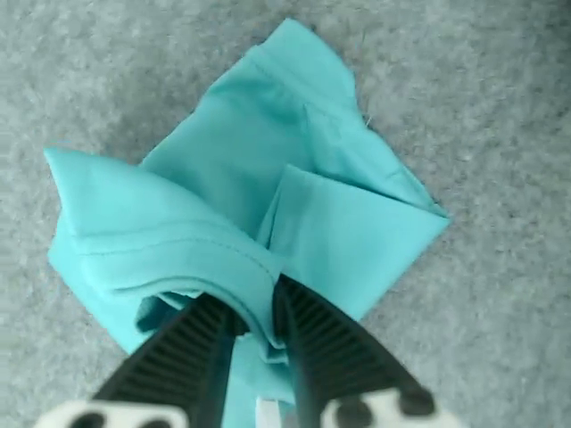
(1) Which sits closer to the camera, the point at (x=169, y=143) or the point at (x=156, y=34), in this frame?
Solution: The point at (x=169, y=143).
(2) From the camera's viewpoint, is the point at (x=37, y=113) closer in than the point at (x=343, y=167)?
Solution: No.
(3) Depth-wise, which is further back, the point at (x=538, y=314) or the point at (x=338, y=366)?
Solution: The point at (x=538, y=314).
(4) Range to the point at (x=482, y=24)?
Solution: ~20.6 cm.
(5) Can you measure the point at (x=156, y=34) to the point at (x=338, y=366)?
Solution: ~19.9 cm.
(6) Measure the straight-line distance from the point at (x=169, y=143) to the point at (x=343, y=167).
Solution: ~8.0 cm.
